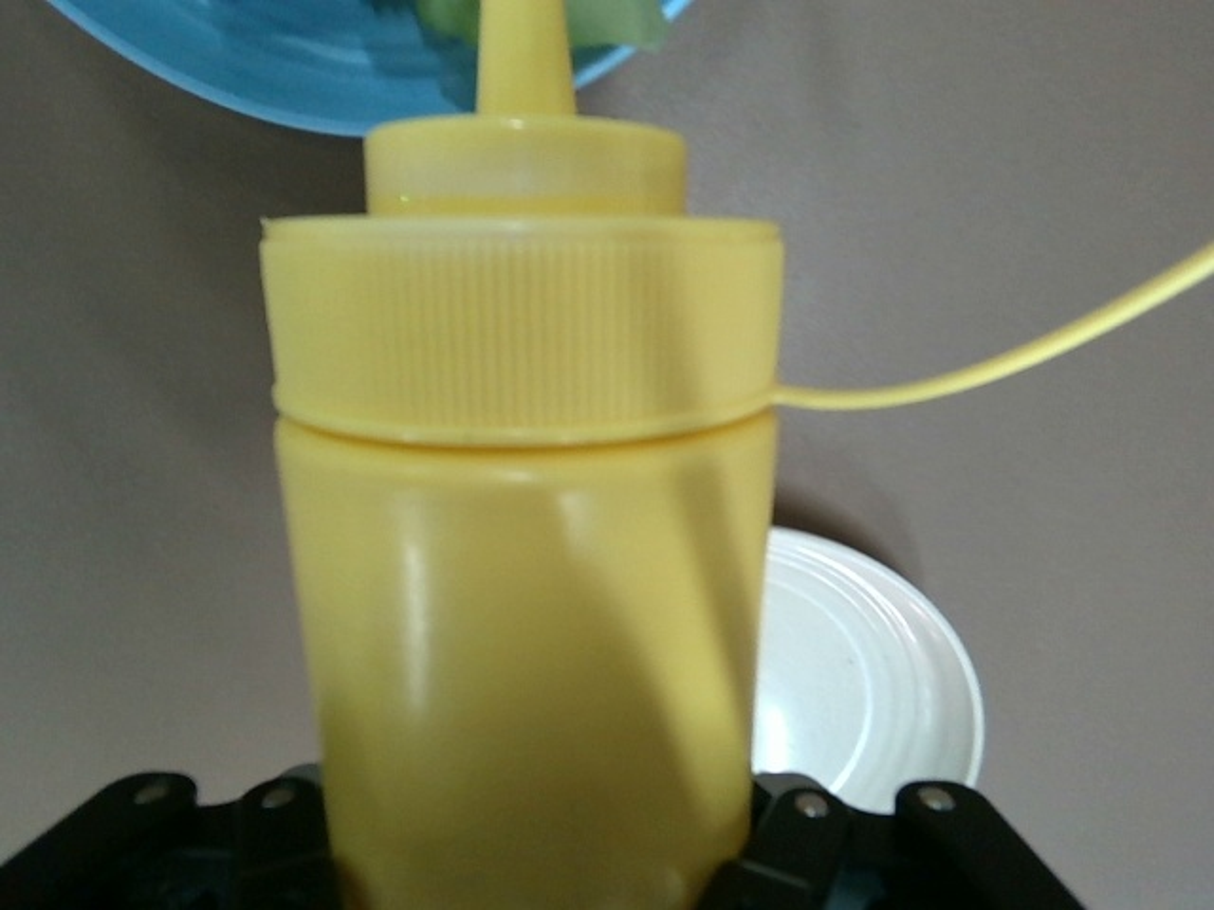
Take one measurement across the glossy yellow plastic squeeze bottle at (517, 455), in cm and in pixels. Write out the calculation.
Real span ≈ 5.4 cm
Edges: (279, 455), (772, 455)
Apparent span = 772 − 279 = 493 px
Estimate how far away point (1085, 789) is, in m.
0.304
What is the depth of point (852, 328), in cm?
22.0
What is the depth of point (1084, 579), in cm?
26.2
